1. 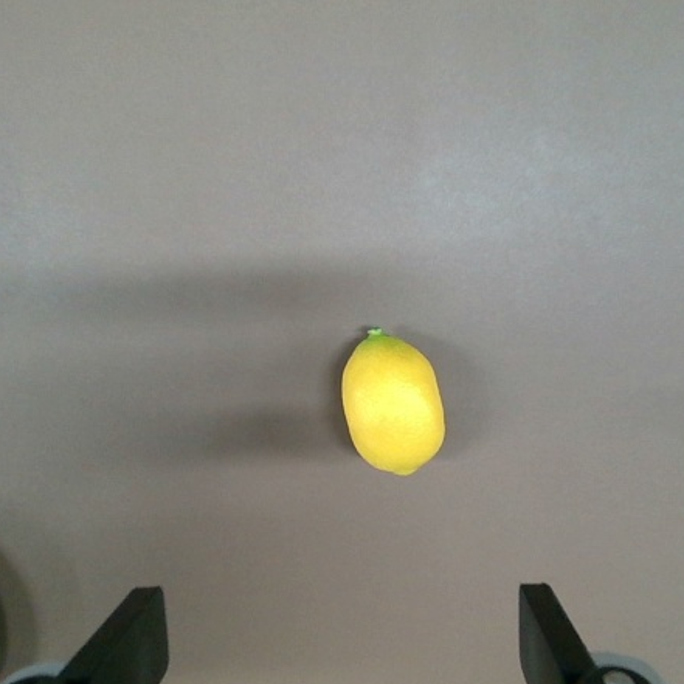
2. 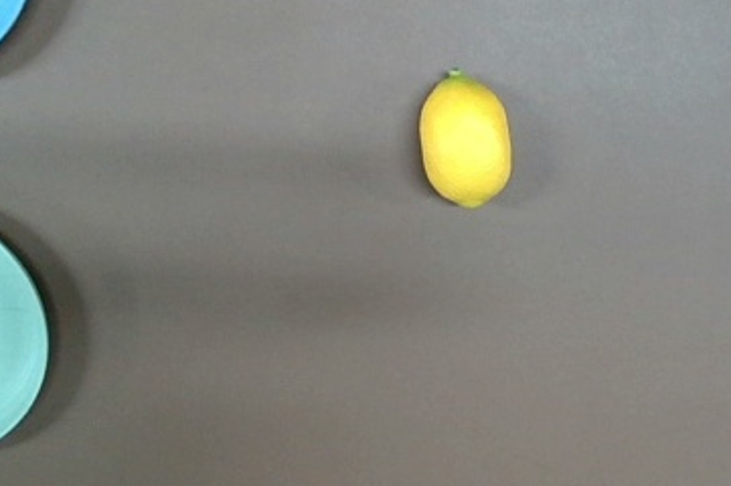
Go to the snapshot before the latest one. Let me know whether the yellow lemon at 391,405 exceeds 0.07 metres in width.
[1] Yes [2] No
2
